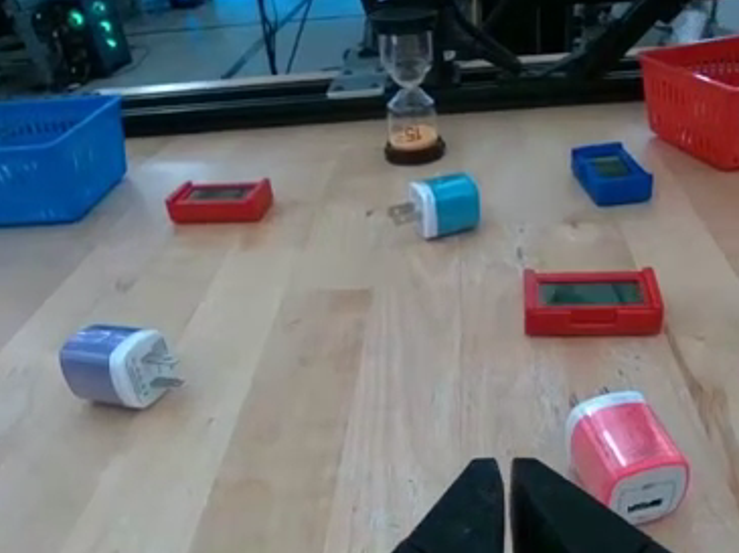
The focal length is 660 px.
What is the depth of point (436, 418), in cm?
26.7
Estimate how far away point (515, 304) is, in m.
0.327
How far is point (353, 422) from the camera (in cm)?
27.0
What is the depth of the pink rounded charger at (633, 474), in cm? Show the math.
Physical size ≈ 4.5 cm
Opposite edges: (584, 402), (663, 518)
Size in pixels = √((663 - 584)² + (518 - 402)²) = 140 px
Depth = focal length · physical size / size in pixels = 660 · 4.5 / 140 = 21.2 cm
